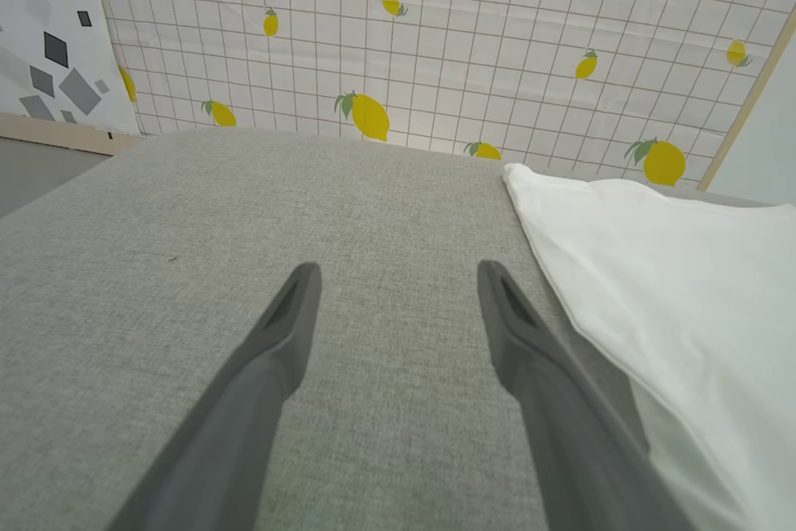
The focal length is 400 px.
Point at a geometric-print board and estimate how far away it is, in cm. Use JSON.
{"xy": [19, 41], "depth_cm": 89.1}
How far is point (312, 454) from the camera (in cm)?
12.8
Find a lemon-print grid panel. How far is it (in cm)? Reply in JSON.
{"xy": [433, 50], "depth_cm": 73.8}
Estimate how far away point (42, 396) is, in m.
0.142
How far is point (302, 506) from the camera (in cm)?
11.6
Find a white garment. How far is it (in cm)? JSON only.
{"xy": [717, 309], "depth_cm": 18.3}
